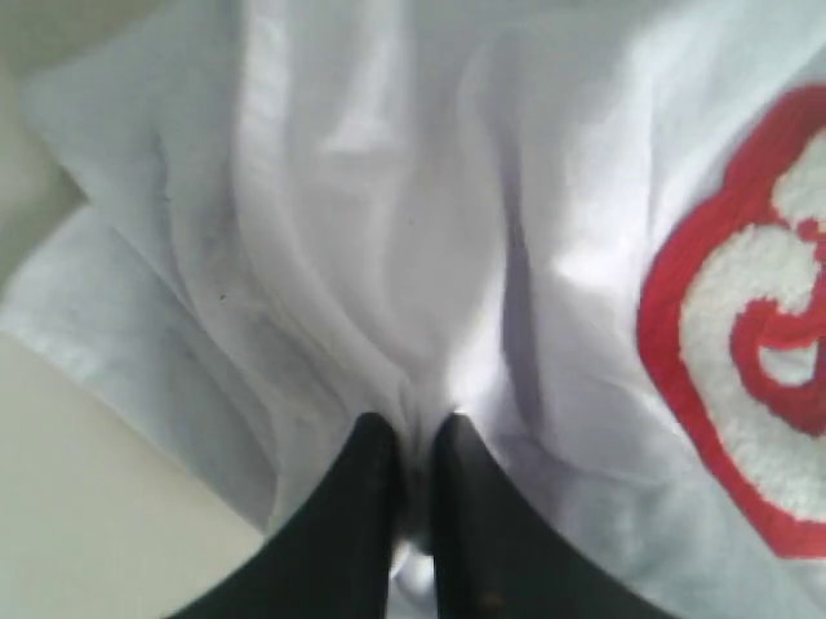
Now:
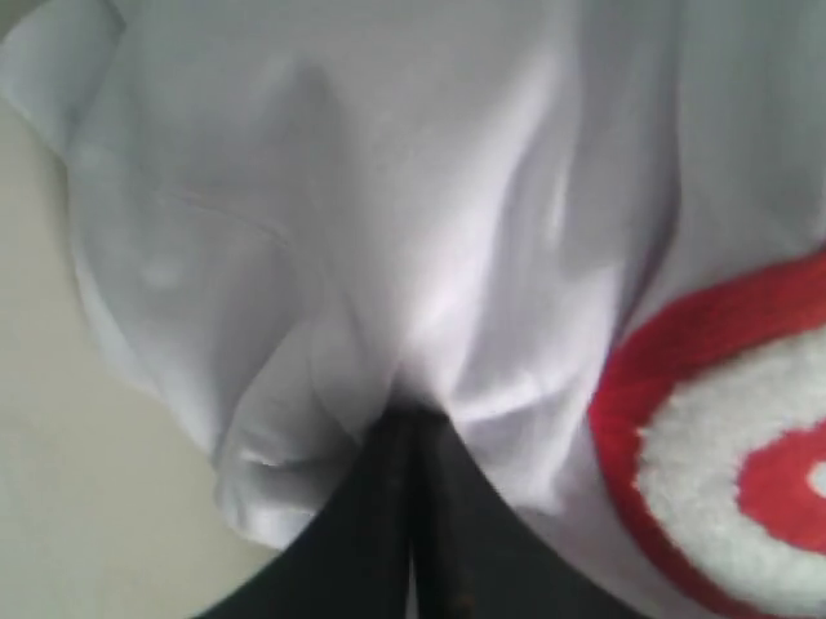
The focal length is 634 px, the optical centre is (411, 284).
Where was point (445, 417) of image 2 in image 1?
moved
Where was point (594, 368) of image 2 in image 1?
[498, 275]
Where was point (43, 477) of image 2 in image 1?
out of view
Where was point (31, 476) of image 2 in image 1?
out of view
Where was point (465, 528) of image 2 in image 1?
on the gripper
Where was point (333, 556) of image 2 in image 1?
on the gripper
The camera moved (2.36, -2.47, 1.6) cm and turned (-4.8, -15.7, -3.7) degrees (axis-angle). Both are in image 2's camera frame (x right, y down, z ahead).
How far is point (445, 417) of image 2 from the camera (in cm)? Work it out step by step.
Same point in image 1: it moved, so can't triangulate
Estimated depth ≈ 11.1 cm
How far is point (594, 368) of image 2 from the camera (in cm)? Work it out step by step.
Same point in image 1: (498, 275)
Lens distortion: small
With the camera's turn undone = (498, 275) rotated by (4.8, 15.7, 3.7) degrees = (690, 231)
Shift in y = 231 − 368 = -137 px
Pixels from centre = 231 − 284 = -53 px
Depth = (focal length × move down − pixels from centre × move ahead) ÷ shift = (634 × (-2.47) − (-53) × 1.6) ÷ (-137) = (-1565.98 − (-84.8)) ÷ (-137) = -1481.18 ÷ (-137) = 10.8 cm
